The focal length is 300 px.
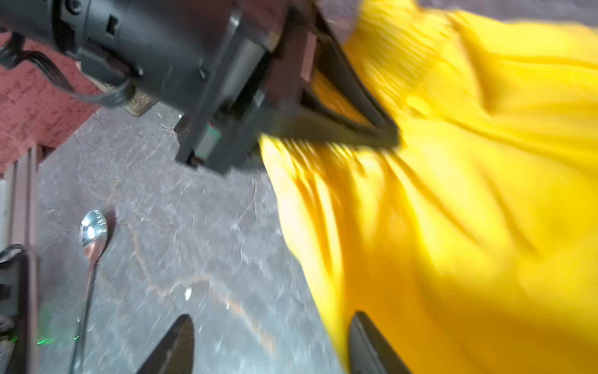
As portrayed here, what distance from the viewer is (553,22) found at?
8.55 inches

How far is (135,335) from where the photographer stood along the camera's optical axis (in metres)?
0.23

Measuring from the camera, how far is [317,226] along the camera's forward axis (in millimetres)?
126

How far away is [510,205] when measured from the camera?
0.16m

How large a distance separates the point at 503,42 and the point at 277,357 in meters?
0.23

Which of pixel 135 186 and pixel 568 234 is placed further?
pixel 135 186

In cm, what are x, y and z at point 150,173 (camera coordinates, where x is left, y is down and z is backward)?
(16.1, -1.4, -30.6)

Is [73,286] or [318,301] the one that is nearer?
[318,301]

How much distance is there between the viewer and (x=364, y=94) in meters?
0.16

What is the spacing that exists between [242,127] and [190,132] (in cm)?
2.7

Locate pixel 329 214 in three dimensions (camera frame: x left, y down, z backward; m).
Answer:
(-0.012, 0.010, -0.130)

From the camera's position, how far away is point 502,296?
0.15 meters

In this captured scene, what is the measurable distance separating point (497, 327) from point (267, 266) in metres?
0.13

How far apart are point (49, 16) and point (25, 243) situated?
0.37 m

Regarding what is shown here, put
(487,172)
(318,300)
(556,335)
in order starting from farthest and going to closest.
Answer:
(487,172)
(556,335)
(318,300)

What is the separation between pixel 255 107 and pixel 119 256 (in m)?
0.24

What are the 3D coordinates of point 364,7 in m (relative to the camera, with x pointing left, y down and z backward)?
(-0.042, -0.109, -0.191)

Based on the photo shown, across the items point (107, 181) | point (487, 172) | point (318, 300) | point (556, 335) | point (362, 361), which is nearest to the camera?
point (362, 361)

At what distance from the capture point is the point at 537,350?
0.14m

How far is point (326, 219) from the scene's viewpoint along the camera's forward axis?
130 mm

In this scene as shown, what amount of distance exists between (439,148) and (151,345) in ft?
0.77

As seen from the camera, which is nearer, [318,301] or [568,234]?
[318,301]

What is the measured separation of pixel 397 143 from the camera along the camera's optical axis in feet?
0.57
